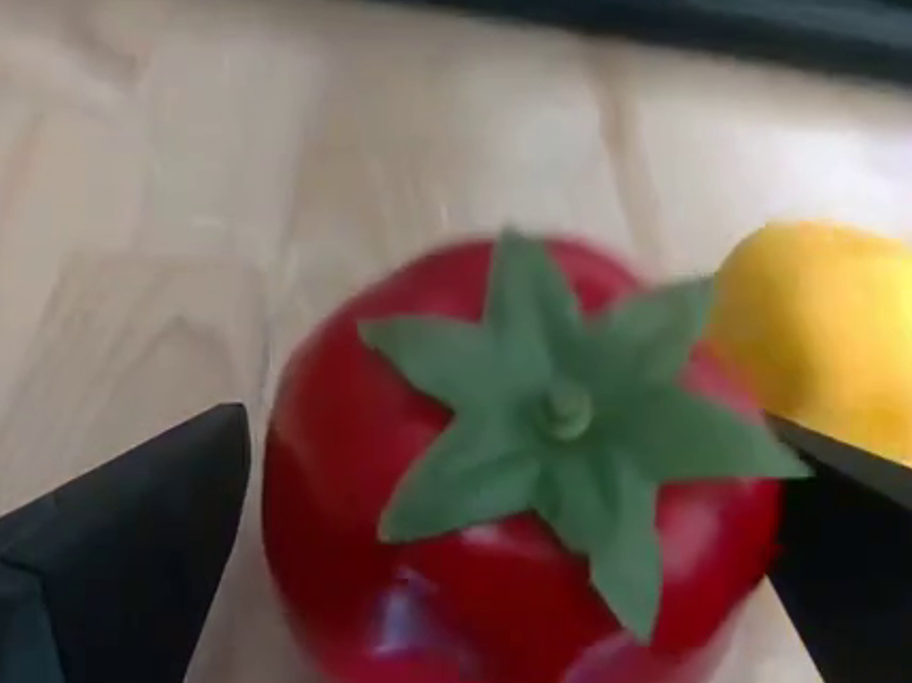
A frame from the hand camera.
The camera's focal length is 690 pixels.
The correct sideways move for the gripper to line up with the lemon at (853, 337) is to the right.
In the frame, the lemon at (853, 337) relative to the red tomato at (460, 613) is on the right.
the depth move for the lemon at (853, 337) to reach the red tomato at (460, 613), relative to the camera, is closer
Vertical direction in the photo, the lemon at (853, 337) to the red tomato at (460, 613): down.
